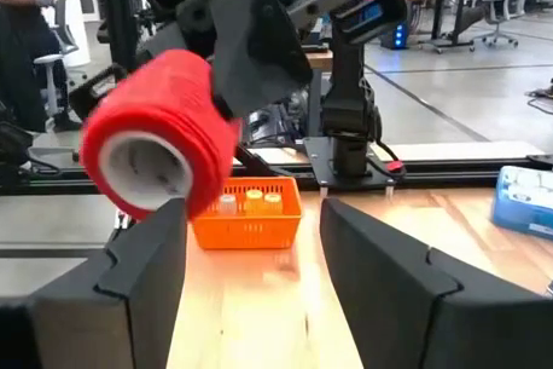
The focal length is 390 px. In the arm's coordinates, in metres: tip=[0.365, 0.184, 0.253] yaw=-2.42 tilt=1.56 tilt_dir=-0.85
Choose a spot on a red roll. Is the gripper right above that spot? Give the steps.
Red roll: at (159, 139)
Going straight down, the gripper lands: below the image
Gap right in the image ~ -0.027 m
Gap up in the image ~ 0.016 m
Image right, in the arm's axes = (cos(yaw), sin(yaw)) = (cos(-2.42), sin(-2.42)) = (-0.751, -0.661)
Image up, in the arm's axes = (-sin(yaw), cos(yaw)) = (0.661, -0.751)
Move = gap right * image right + gap up * image up = -0.027 * (-0.751, -0.661) + 0.016 * (0.661, -0.751) = (0.031, 0.006) m
Target = tip + move = (0.365, 0.184) + (0.031, 0.006) = (0.396, 0.190) m
Length of the move = sqrt(0.031**2 + 0.006**2) = 0.032 m
Lined up (within 0.02 m)? 0.032 >= 0.02, so no
